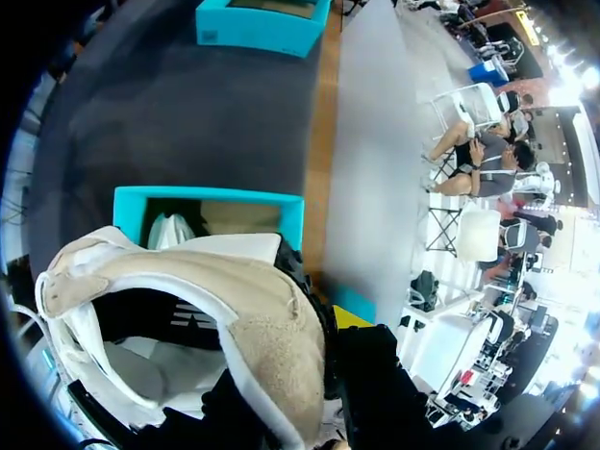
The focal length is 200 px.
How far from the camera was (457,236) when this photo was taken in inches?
53.88

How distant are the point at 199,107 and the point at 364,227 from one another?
80.5 centimetres

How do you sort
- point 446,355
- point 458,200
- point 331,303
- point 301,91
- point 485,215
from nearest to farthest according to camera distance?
point 301,91 → point 446,355 → point 331,303 → point 485,215 → point 458,200

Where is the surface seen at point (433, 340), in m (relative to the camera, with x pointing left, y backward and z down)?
(-0.636, -0.703, 0.562)

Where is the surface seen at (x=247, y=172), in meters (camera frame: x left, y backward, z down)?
(0.110, -0.403, -0.109)

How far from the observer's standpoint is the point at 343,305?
3.320 feet

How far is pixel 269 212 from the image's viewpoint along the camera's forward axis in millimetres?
413

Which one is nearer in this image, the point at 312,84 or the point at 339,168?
the point at 312,84

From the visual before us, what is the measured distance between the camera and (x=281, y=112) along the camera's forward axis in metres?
0.414

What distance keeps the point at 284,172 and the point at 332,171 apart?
0.893 meters

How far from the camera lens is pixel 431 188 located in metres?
1.486

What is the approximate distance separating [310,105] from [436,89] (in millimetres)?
2205

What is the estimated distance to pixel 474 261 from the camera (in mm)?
1301

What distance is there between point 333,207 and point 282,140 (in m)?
0.841

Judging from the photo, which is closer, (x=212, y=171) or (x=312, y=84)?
(x=212, y=171)

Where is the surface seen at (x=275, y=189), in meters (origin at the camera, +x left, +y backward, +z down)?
(0.052, -0.424, -0.075)

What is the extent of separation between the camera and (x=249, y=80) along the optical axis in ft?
1.252

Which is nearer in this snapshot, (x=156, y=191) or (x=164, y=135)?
(x=156, y=191)

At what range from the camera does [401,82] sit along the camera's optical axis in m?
0.612

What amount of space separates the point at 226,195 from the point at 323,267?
1.084 meters

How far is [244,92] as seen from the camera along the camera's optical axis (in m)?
0.382

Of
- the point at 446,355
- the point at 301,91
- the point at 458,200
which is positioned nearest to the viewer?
the point at 301,91

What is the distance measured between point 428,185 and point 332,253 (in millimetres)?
1121
